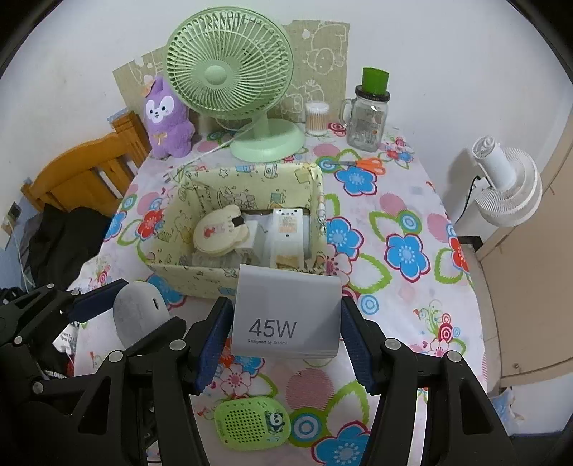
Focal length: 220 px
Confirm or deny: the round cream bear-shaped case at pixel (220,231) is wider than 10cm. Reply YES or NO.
NO

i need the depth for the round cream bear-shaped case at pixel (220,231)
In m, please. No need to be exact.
0.29m

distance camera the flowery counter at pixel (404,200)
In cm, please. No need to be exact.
36cm

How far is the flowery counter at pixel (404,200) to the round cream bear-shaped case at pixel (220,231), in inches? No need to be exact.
13in

